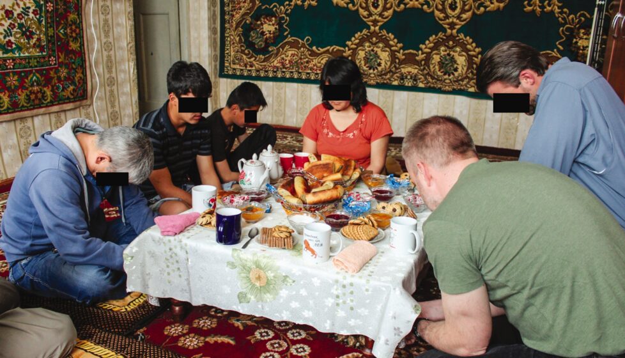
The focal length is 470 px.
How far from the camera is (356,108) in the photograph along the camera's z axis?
2.61 m

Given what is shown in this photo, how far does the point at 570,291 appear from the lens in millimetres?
987

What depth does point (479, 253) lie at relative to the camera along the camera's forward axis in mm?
1014

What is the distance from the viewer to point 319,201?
1.59 metres

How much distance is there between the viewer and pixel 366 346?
1380 millimetres

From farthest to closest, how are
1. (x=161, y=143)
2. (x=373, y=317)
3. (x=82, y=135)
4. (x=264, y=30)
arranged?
(x=264, y=30) → (x=161, y=143) → (x=82, y=135) → (x=373, y=317)

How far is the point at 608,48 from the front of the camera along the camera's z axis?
2.79m

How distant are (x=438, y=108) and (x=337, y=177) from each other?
108 inches

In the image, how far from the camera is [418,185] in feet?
4.01

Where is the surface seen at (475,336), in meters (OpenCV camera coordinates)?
(0.37, 0.36, 1.06)

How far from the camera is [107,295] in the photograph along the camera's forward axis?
5.78 ft

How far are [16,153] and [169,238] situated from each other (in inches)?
98.2

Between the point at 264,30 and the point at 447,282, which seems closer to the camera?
the point at 447,282

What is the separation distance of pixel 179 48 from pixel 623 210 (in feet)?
14.2

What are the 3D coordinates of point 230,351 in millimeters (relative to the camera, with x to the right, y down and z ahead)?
(-282, 591, 1613)

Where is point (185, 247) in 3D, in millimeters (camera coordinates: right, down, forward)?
(-376, 204, 1394)

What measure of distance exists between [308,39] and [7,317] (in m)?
3.70

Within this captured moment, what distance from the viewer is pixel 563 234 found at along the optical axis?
0.98 m

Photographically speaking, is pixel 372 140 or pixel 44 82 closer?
pixel 372 140

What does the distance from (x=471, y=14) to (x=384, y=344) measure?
348 centimetres

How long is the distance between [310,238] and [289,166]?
94 cm

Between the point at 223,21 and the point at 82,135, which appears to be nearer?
the point at 82,135

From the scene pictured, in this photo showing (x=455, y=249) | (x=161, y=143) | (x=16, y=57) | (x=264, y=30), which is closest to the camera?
(x=455, y=249)
